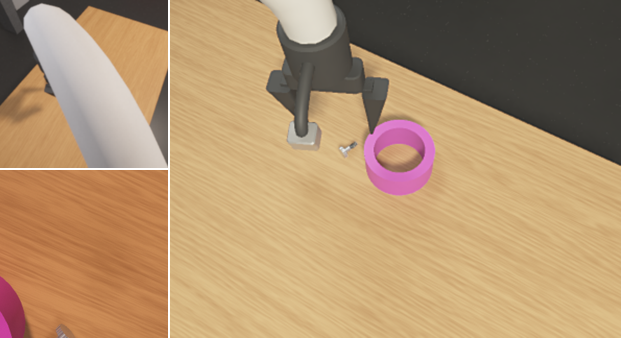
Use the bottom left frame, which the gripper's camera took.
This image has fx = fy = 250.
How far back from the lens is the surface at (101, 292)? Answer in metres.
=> ~0.215 meters
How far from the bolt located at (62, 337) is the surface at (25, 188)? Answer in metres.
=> ~0.125 meters
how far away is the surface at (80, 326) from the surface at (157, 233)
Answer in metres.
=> ~0.102 meters
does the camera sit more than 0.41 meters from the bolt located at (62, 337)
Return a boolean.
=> false
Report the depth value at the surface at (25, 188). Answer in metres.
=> ~0.200 meters
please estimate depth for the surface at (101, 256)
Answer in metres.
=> ~0.211 meters
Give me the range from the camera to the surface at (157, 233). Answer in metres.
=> ~0.211 meters
